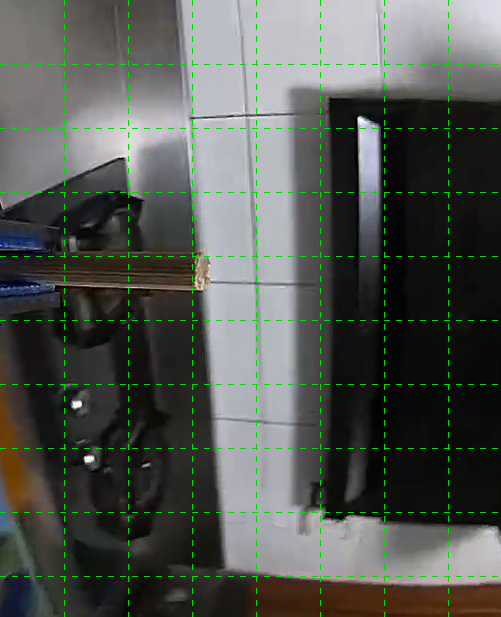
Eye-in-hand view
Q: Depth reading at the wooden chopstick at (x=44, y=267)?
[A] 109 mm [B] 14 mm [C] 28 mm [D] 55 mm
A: [A]
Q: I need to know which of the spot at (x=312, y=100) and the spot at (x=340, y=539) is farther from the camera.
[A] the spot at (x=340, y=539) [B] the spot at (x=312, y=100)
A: [A]
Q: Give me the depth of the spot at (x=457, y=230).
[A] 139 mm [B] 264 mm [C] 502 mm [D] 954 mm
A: [D]
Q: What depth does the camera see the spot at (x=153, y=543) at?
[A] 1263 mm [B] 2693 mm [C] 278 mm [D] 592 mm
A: [A]
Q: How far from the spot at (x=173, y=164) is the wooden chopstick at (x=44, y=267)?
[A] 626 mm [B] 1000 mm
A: [B]
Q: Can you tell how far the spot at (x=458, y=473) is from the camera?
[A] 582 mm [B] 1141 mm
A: [B]
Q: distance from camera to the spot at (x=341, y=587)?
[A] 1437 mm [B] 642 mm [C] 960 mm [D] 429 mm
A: [A]
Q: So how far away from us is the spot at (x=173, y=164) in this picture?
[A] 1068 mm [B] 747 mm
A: [A]
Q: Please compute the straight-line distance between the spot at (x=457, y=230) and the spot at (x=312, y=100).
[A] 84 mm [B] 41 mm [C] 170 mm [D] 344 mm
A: [D]
